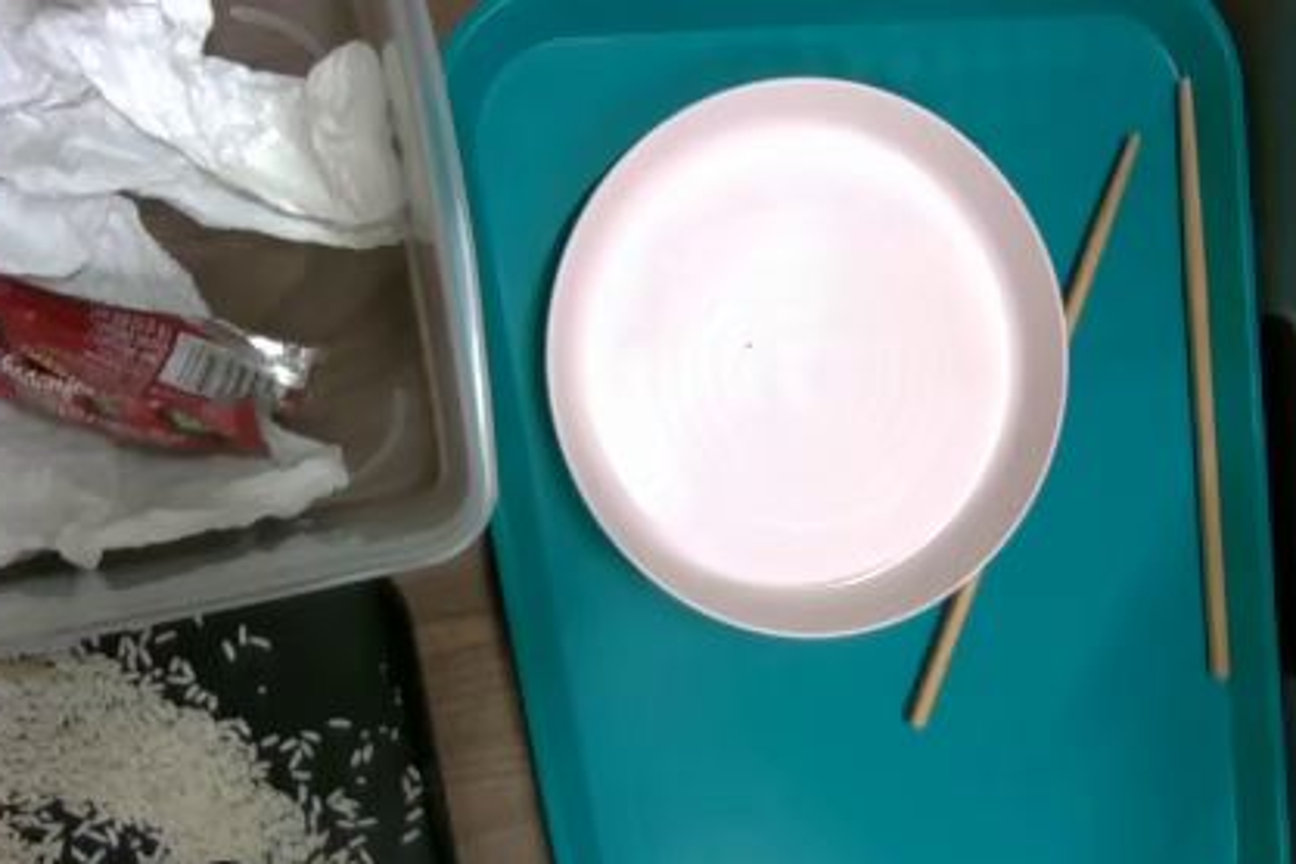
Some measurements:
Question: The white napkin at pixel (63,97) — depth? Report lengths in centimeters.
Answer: 27.7cm

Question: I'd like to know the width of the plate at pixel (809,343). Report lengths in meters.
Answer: 0.187m

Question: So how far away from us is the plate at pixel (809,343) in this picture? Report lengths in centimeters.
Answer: 35.7cm

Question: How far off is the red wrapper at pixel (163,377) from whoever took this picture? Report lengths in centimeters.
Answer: 28.0cm

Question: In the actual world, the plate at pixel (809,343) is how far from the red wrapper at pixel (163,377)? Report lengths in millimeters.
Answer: 202mm

